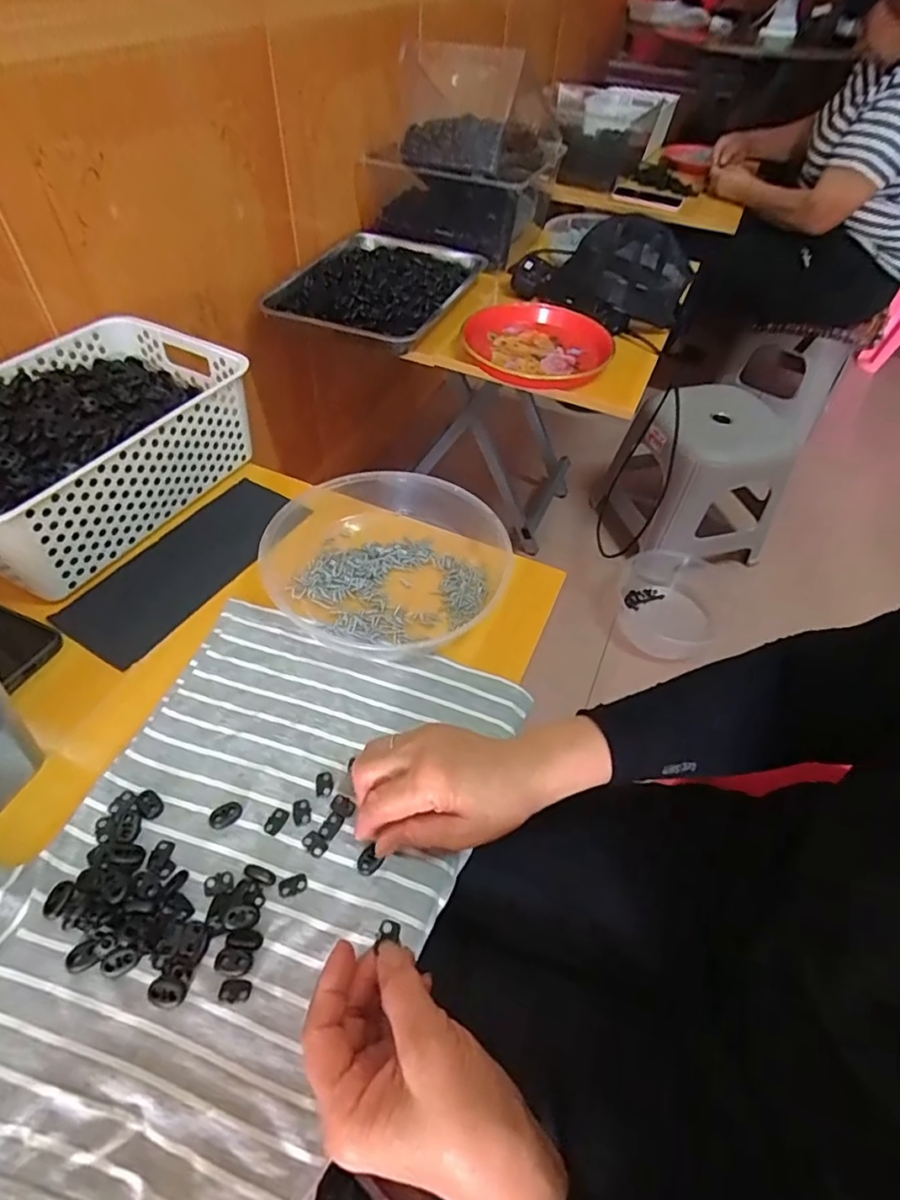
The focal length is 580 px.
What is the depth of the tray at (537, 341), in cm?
86.8
